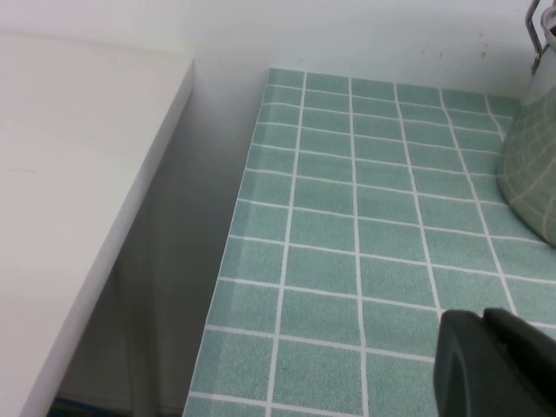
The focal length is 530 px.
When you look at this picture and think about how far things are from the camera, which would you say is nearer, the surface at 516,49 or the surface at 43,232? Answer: the surface at 43,232
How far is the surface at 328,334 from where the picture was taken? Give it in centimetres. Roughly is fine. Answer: 30 cm
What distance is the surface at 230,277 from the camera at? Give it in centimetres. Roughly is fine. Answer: 33 cm
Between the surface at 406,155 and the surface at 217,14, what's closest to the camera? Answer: the surface at 406,155
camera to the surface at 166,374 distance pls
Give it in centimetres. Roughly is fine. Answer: 95 cm
